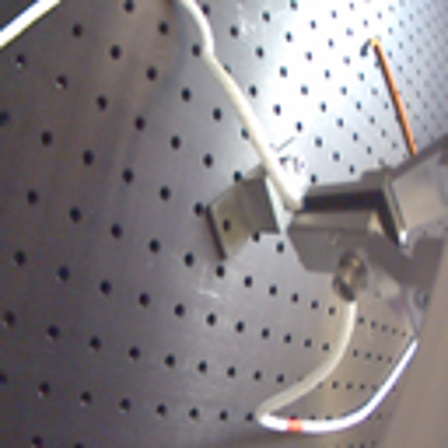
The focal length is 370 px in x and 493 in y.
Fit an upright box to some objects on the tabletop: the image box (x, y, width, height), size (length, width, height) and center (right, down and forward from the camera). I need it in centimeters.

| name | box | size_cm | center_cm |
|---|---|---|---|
| metal bracket | [206, 168, 84, 91] | [3.7, 3.0, 2.9] | [1.5, -0.3, 23.5] |

